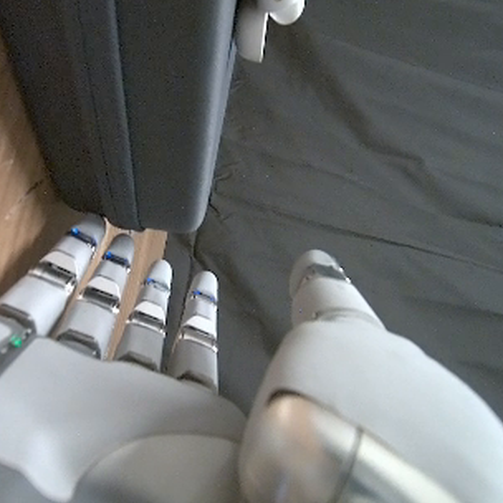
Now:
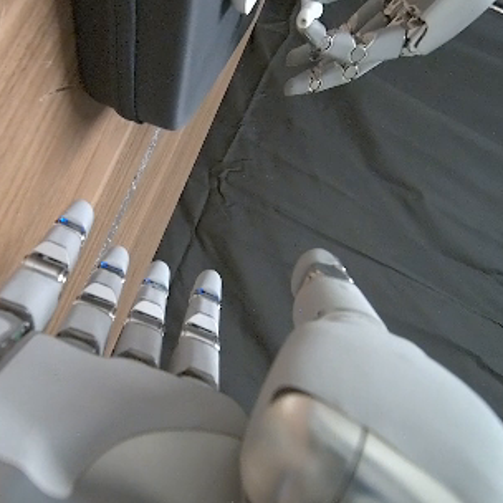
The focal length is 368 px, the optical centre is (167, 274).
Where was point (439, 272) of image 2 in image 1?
[456, 238]
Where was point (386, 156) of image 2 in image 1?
[375, 126]
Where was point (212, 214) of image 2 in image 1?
[209, 231]
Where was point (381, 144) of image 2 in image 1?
[368, 115]
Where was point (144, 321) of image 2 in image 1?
on the gripper
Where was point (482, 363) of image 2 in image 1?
out of view
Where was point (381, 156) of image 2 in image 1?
[370, 128]
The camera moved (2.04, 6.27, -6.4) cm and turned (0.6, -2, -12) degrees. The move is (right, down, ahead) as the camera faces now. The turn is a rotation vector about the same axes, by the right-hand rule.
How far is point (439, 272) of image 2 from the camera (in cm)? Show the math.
Match in image 1: (456, 238)
Lens distortion: small
Corrected for the turn = (456, 238) rotated by (-0.6, 2, 12) degrees = (478, 305)
Shift in x = 478 − 439 = 39 px
Pixels from centre = 478 − 167 = 311 px
Depth = (focal length × move right − pixels from centre × move ahead) / shift = (368 × 2.04 − 311 × (-6.4)) / 39 = (750.72 − (-1990.4)) / 39 = 2741.12 / 39 = 70.3 cm
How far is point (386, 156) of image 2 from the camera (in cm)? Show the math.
Match in image 1: (375, 126)
Lens distortion: small, but non-square pixels can throw off triangulation
Depth by eye ≈ 77.0 cm
